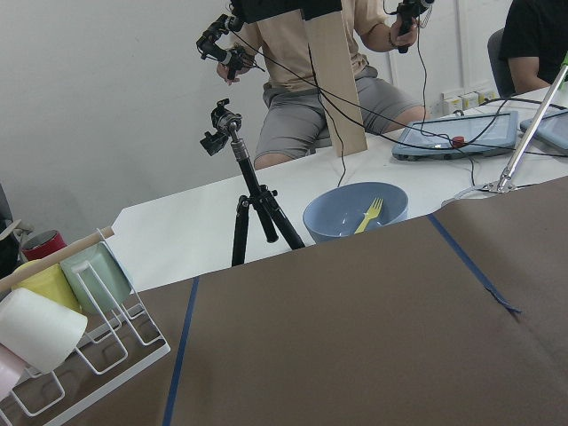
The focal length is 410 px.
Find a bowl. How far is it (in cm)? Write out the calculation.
Position in the image: (334, 215)
Edges: (303, 221), (406, 195)
Apparent span = √((406 - 303)² + (221 - 195)²) = 106 px
True span ≈ 19.4 cm
Depth = focal length · true span / apparent span = 410 · 19.4 / 106 = 75.0 cm
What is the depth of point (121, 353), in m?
0.569
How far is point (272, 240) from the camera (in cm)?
75.3
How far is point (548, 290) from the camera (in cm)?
46.9
